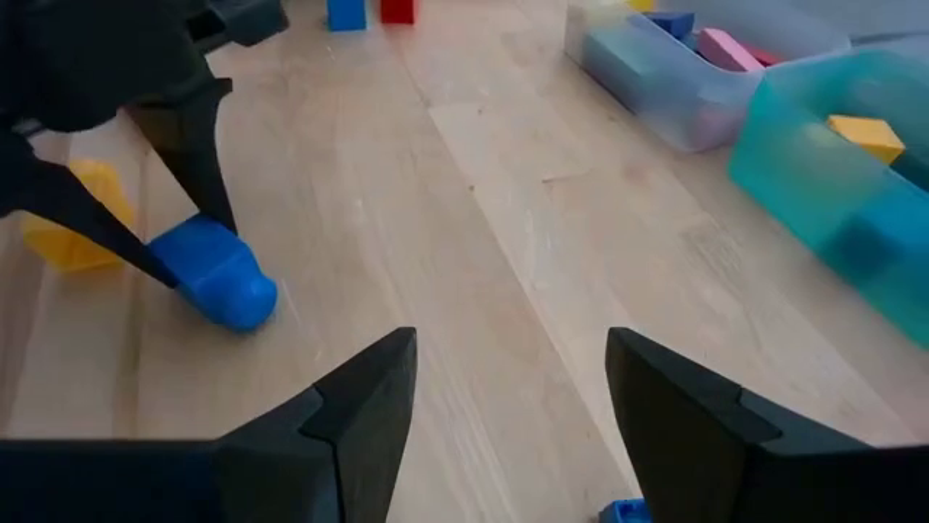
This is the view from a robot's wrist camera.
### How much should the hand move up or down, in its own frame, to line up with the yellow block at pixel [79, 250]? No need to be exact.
Move 0.02 meters down.

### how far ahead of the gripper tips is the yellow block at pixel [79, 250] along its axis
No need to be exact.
It's 0.13 meters.

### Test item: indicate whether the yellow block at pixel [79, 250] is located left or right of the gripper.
Left, I think.

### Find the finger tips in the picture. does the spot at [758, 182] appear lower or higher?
In the picture, the spot at [758, 182] appears higher than the finger tips.

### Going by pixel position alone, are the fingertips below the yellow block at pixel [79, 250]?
Yes.

